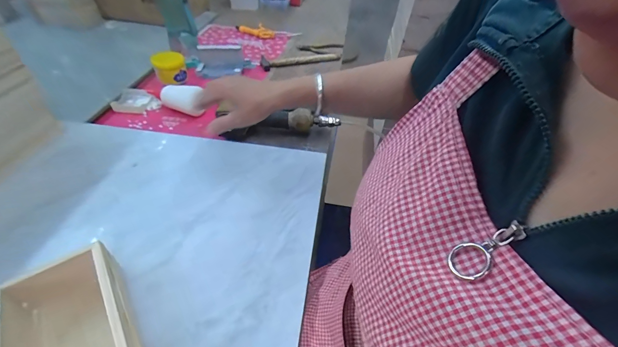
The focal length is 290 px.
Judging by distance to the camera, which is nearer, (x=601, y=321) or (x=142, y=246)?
(x=601, y=321)

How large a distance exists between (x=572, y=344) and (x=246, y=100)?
0.40 m

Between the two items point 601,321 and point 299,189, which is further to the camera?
point 299,189

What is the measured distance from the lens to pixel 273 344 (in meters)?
0.33

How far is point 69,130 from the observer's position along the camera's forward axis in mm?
565

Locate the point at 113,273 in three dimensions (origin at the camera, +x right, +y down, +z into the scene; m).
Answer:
(-0.219, 0.112, 0.324)

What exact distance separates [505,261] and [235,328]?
0.30 metres

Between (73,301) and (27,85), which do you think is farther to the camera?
(27,85)

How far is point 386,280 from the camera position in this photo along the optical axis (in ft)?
0.56

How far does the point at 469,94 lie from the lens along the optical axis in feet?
0.59

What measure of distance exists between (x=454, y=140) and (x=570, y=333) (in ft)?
0.34

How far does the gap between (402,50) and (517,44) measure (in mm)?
480

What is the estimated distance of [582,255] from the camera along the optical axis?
0.11m

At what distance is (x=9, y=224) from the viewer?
41.5 centimetres

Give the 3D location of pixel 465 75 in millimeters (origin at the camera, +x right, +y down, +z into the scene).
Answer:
(103, -64, 190)

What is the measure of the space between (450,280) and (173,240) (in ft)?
1.26

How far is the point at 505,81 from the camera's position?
0.16 metres

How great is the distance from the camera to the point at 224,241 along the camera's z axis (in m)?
0.42

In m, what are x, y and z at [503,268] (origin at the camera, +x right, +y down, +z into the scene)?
(0.091, 0.045, 0.136)

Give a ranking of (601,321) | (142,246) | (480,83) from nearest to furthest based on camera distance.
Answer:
(601,321) → (480,83) → (142,246)

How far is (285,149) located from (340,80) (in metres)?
0.19

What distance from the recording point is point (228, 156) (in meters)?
0.54

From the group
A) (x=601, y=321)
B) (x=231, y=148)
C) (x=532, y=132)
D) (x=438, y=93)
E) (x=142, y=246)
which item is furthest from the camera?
(x=231, y=148)
